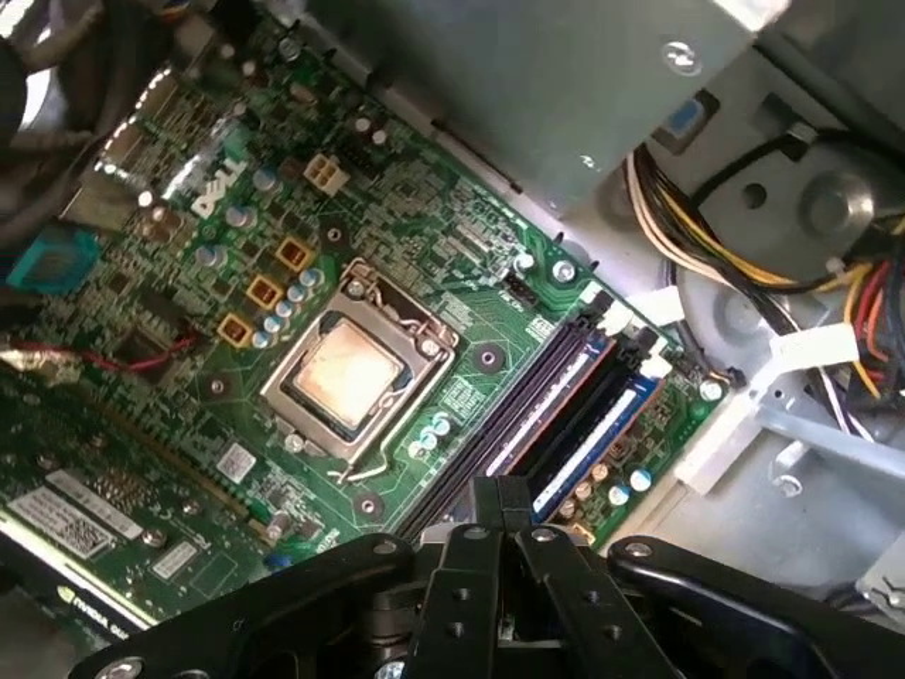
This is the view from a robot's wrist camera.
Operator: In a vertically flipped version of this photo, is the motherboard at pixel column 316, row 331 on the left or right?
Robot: left
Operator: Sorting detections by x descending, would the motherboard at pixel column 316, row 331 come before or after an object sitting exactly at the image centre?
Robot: after
